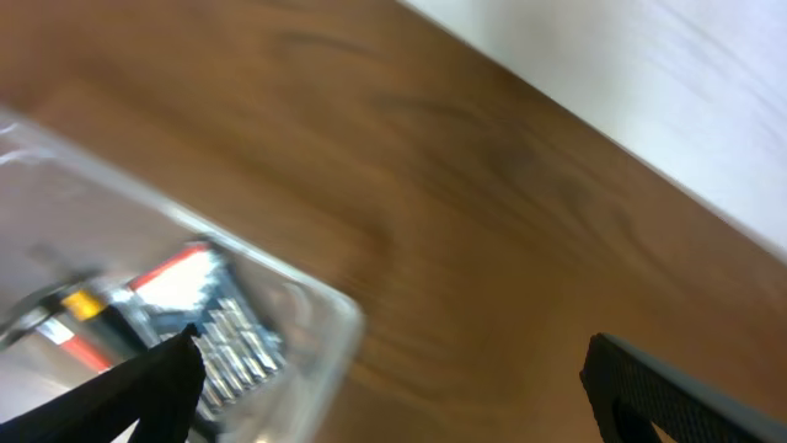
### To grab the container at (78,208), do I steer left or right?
Left, as far as I can tell.

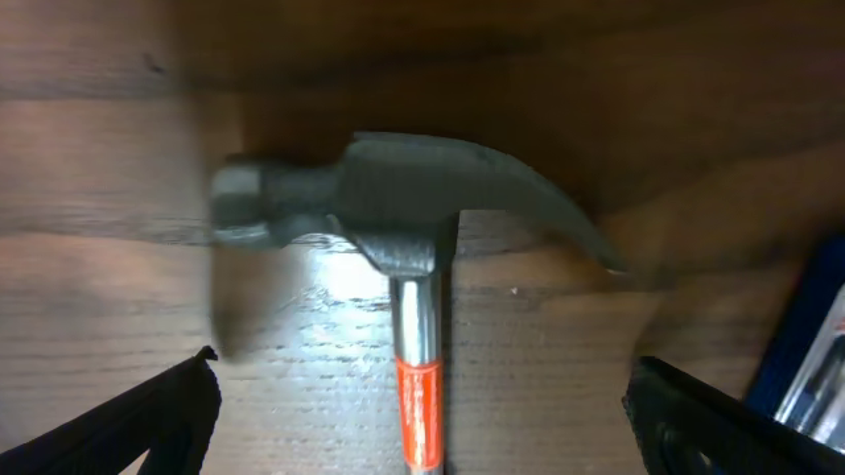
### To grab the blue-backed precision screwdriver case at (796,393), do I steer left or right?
Right, as far as I can tell.

